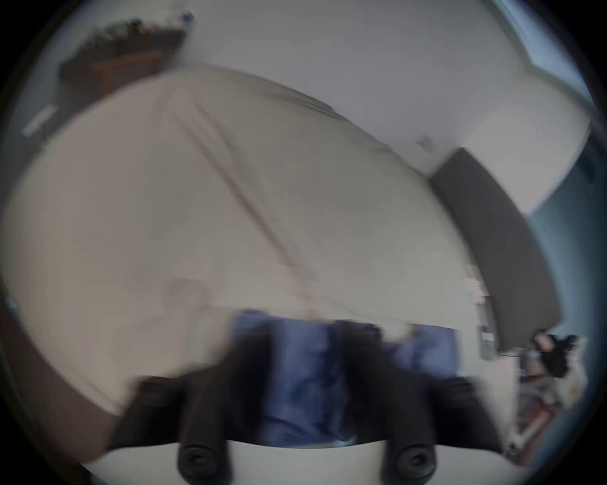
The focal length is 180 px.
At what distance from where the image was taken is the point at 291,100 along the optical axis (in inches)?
32.01

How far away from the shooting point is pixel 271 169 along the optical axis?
14.26 inches

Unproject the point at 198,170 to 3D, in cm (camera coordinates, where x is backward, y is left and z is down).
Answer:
(-27.0, 18.8, -13.0)

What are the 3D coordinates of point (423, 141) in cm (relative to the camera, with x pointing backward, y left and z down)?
(-108.0, -95.2, -80.8)

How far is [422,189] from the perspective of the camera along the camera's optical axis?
1.076 m

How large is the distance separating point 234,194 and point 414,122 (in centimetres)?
142.9

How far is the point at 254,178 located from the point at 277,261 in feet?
0.577

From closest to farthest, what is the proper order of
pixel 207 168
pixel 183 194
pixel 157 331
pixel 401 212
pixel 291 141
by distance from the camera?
1. pixel 157 331
2. pixel 183 194
3. pixel 207 168
4. pixel 291 141
5. pixel 401 212

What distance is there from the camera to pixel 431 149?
111.1 centimetres

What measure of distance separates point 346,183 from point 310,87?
0.962 metres

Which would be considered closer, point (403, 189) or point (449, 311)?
point (449, 311)

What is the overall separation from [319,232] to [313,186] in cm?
13.4

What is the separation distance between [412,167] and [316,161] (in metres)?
1.273

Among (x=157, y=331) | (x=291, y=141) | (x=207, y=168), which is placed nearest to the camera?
(x=157, y=331)

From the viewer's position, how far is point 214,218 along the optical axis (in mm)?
241

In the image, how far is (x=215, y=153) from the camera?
12.24 inches

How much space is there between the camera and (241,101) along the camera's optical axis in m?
0.525

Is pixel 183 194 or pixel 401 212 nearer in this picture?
pixel 183 194

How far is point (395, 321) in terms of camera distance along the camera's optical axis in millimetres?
288

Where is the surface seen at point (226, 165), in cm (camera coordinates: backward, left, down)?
(-30.7, 15.0, -15.1)

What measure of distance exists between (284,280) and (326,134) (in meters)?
0.703

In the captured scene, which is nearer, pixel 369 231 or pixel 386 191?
pixel 369 231

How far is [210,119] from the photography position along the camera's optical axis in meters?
0.371
